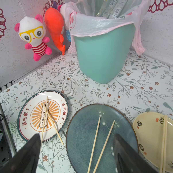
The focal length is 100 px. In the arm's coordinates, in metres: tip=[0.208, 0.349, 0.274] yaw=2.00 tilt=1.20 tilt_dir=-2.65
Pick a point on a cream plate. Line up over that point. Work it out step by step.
Cream plate: at (151, 138)
Going straight down, the gripper lands at: (90, 164)
Gap right in the picture: about 0.194 m
Gap up in the picture: about 0.061 m
Picture right, in the arm's axes = (cos(yaw), sin(yaw)) = (cos(2.00), sin(2.00)) = (-0.416, 0.909)
Picture up, in the arm's axes = (-sin(yaw), cos(yaw)) = (-0.909, -0.416)
Move = gap right * picture right + gap up * picture up = 0.194 * (-0.416, 0.909) + 0.061 * (-0.909, -0.416) = (-0.136, 0.151) m
Goal = tip + move = (0.208, 0.349) + (-0.136, 0.151) = (0.072, 0.500) m
Length of the move = sqrt((-0.136)^2 + 0.151^2) = 0.203 m
Lined up before moving (within 0.02 m)? 0.203 >= 0.02, so no
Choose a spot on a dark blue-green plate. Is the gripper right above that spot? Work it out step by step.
Dark blue-green plate: at (81, 131)
Going straight down, the gripper lands at: (90, 164)
Gap right in the picture: about -0.024 m
Gap up in the picture: about 0.085 m
Picture right, in the arm's axes = (cos(yaw), sin(yaw)) = (cos(2.00), sin(2.00)) = (-0.416, 0.909)
Picture up, in the arm's axes = (-sin(yaw), cos(yaw)) = (-0.909, -0.416)
Move = gap right * picture right + gap up * picture up = -0.024 * (-0.416, 0.909) + 0.085 * (-0.909, -0.416) = (-0.067, -0.057) m
Goal = tip + move = (0.208, 0.349) + (-0.067, -0.057) = (0.141, 0.292) m
Length of the move = sqrt((-0.067)^2 + (-0.057)^2) = 0.088 m
Lined up (within 0.02 m)? 0.088 >= 0.02, so no
